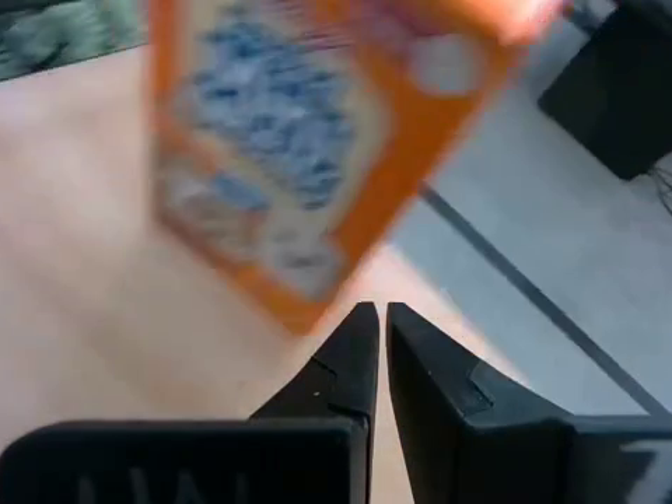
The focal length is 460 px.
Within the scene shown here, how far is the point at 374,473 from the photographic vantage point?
0.467 ft

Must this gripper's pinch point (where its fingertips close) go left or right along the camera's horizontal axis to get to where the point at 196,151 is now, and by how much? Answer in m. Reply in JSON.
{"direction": "left", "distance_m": 0.050}

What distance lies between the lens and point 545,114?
2.192 m

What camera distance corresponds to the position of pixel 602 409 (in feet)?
4.560

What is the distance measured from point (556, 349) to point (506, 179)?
71.5 centimetres

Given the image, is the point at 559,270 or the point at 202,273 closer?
the point at 202,273

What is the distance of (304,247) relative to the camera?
0.401 feet

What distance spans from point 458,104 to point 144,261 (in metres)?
0.121

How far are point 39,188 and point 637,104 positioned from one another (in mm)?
2319

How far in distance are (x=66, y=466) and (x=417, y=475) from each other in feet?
0.200

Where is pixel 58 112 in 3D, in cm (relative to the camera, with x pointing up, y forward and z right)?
(5.3, 17.5, -10.5)

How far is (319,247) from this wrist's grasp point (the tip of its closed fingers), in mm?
28

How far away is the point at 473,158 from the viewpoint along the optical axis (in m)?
1.839

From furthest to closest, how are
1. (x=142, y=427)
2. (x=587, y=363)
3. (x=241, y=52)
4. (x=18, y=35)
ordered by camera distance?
1. (x=587, y=363)
2. (x=18, y=35)
3. (x=241, y=52)
4. (x=142, y=427)

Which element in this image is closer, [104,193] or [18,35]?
[104,193]

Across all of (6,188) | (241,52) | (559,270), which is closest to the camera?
(241,52)

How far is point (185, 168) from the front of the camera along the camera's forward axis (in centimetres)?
13.0

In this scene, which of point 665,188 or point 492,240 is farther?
point 665,188

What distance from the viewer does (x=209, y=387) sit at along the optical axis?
0.141 meters

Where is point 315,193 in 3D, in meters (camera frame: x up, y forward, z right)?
(0.013, 0.106, -0.005)

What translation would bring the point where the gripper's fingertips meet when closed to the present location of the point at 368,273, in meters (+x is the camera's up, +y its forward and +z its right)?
(0.010, 0.071, 0.000)

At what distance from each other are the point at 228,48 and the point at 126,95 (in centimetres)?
11.8

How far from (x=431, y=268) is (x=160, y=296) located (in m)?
1.379

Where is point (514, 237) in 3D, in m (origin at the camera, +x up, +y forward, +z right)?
(0.055, 1.670, 0.661)

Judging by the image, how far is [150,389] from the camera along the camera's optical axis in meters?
0.136

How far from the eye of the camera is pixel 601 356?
1497 millimetres

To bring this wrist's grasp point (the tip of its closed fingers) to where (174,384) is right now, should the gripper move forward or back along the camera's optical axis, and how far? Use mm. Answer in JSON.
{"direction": "forward", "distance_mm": 30}
